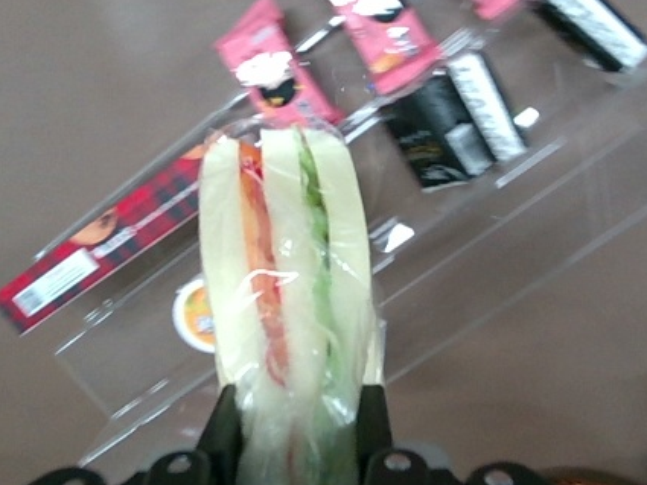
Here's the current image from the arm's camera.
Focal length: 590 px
How far from the sandwich at pixel (285,286) is the surface at (95,17)? Tell me briefly.
They're about 47.0cm apart.

Please compute the straight-line distance between the surface at (564,421) and the surface at (102,187). Tell me briefly.
roughly 50.4cm

What distance separates the surface at (235,289) from the surface at (35,29)? Tell me briefly.
The distance is about 49.1cm.

What's the depth of the sandwich at pixel (285,286) in this frame? Tell me briefly.
I'd say 15.9cm.

Depth to the surface at (35,29), please. Tell me briefly.
53.5cm or so.

The surface at (102,187) closer than 30cm to the lens?
No.

The surface at (95,17) — depth? Tell me briefly.
About 52.7cm.

Which has the larger depth value, the surface at (631,434) or the surface at (270,347)? Tell me briefly.
Probably the surface at (631,434).

